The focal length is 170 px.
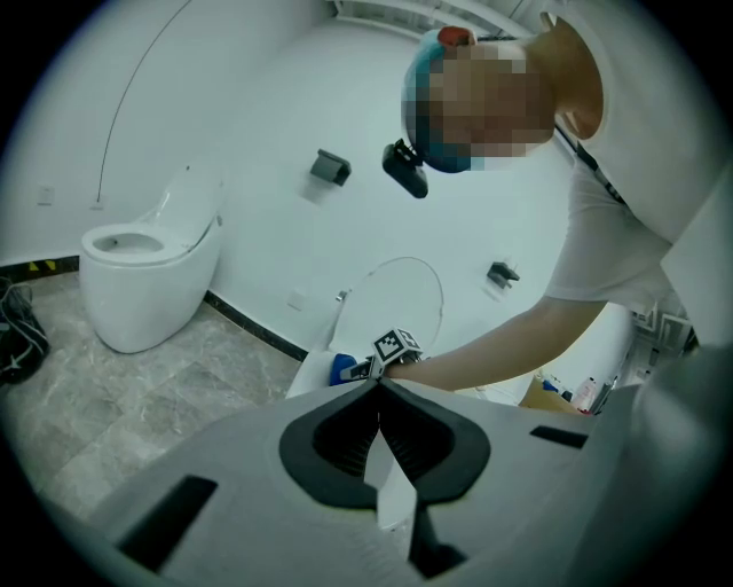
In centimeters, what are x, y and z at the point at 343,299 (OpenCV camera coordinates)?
(-9.7, 1.8, 59.5)

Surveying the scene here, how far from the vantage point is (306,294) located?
2.983 ft

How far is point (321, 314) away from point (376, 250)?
45.8 cm

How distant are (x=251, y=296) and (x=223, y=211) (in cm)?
55.5

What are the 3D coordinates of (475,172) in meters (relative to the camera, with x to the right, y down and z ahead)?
(0.612, -0.713, 0.794)

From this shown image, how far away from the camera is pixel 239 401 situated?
21.49 inches

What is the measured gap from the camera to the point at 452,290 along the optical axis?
92.8cm

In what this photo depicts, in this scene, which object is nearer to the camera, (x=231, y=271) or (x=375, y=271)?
(x=375, y=271)

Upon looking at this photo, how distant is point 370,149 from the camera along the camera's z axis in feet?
2.52

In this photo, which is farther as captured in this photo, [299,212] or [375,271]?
[299,212]

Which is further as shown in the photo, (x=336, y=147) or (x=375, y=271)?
(x=336, y=147)

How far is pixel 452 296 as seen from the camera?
93.5 centimetres

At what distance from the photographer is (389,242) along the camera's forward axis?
868 mm

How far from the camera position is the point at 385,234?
859 mm

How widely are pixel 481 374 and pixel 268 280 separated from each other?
1.02 m

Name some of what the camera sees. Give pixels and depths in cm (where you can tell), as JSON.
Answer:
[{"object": "floor", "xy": [138, 401]}, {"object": "raised lid", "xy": [400, 297], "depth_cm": 59.9}]

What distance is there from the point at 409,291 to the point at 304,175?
0.82m

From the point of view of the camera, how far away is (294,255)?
867mm
